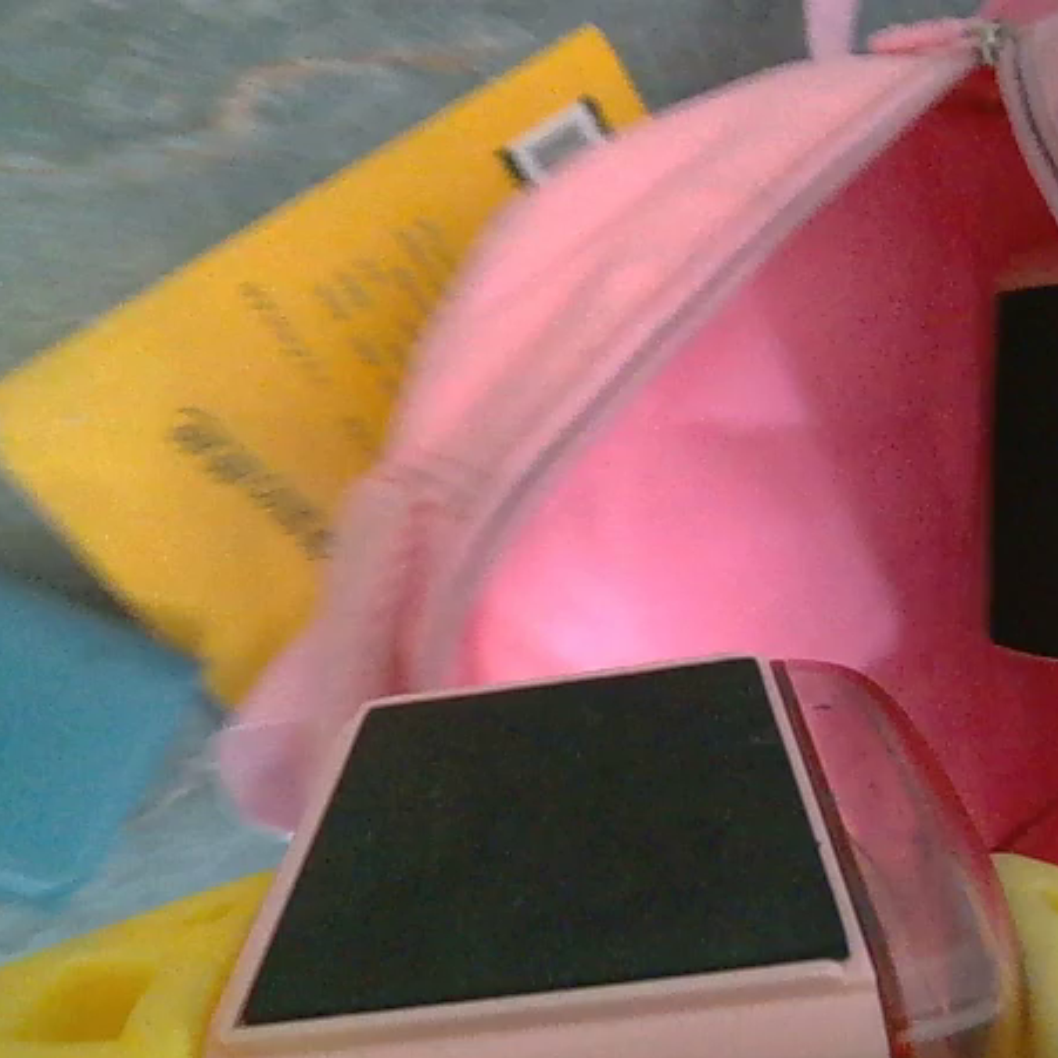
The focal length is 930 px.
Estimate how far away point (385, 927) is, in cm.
6.9
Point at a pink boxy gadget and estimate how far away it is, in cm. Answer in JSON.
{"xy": [578, 901], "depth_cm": 6.9}
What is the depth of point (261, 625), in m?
0.25
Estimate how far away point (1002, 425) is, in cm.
29.5
